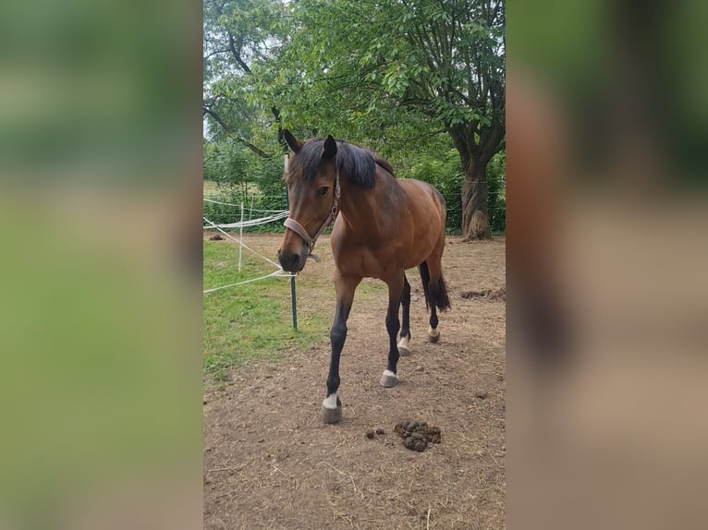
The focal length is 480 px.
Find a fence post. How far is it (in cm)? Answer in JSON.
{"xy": [292, 278], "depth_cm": 425.0}
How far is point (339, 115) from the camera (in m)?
3.299
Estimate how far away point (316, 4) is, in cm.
332.8
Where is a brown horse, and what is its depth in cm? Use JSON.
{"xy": [364, 239], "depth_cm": 312.8}
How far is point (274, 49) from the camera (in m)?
3.384
